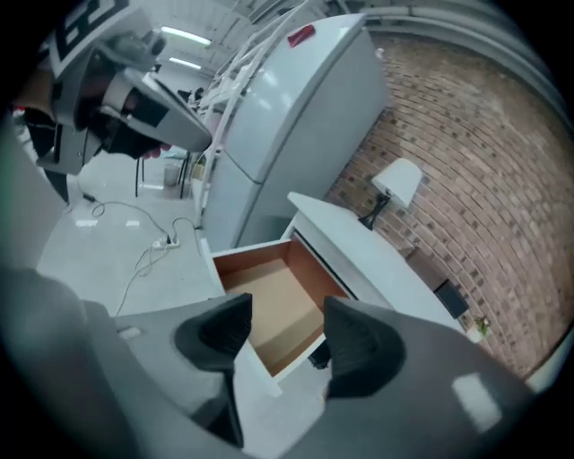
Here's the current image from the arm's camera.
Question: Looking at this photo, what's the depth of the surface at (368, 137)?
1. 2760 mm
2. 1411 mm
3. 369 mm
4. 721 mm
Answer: 4

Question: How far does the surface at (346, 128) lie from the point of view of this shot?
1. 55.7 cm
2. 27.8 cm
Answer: 1

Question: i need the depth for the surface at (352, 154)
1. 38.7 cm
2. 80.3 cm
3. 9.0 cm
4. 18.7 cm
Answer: 2

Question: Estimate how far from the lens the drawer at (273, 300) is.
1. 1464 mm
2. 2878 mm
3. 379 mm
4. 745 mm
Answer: 3

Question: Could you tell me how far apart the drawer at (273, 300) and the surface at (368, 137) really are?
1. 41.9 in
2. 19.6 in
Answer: 1

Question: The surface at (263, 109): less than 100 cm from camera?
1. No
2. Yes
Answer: 2

